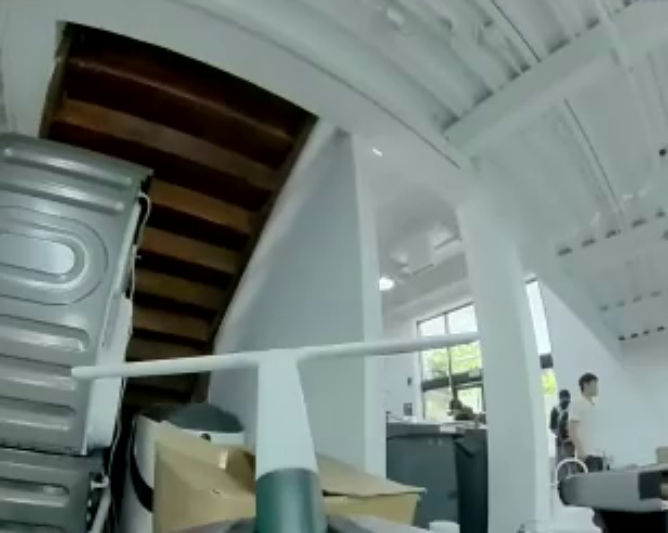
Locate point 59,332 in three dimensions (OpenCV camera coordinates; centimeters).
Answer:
(-64.3, 11.9, 60.3)

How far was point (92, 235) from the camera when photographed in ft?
2.47

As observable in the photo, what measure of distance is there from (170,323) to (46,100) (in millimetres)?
1479

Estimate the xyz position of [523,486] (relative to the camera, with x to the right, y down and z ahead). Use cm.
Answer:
(92.4, 93.7, 120.0)

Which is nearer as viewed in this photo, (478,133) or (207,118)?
(207,118)

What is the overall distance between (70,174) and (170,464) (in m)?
0.85

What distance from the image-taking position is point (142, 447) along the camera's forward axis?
1109mm

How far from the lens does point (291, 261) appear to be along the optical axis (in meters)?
1.82

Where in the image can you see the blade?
[278,358]

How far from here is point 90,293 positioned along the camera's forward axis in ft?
2.26

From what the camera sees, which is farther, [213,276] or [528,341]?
[213,276]

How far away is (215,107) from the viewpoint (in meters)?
1.53

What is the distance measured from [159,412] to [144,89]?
1.52 m

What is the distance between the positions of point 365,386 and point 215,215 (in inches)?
50.86

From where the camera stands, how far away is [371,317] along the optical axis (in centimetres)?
121.0

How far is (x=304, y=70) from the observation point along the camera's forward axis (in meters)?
1.40

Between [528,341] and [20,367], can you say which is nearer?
[20,367]

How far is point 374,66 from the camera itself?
163.4 centimetres
